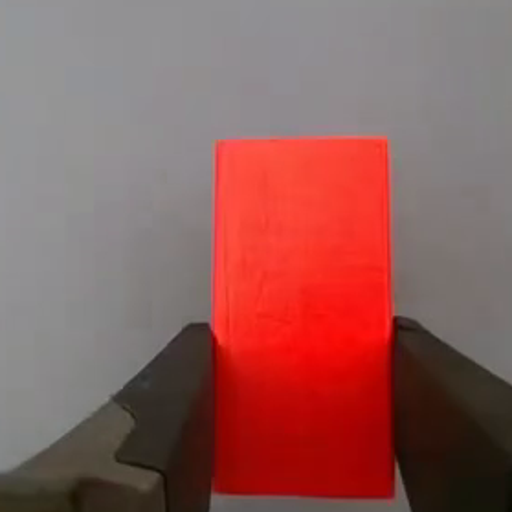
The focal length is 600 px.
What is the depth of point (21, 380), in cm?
13.7
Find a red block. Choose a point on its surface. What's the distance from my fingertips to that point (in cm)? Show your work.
Where the fingertips would meet: at (300, 359), depth ≈ 11.0 cm
Red block: at (303, 200), depth ≈ 11.1 cm
Ahead = object depth − fingertip depth = 11.1 − 11.0 = 0.1 cm
Right of the fingertips ≈ 0.1 cm
Down from the fingertips ≈ -2.9 cm
Total distance = √(ahead² + right² + down²) = √(0.1² + 0.1² + (-2.9)²) = 2.9 cm
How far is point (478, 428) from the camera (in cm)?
6.8
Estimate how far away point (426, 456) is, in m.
0.08
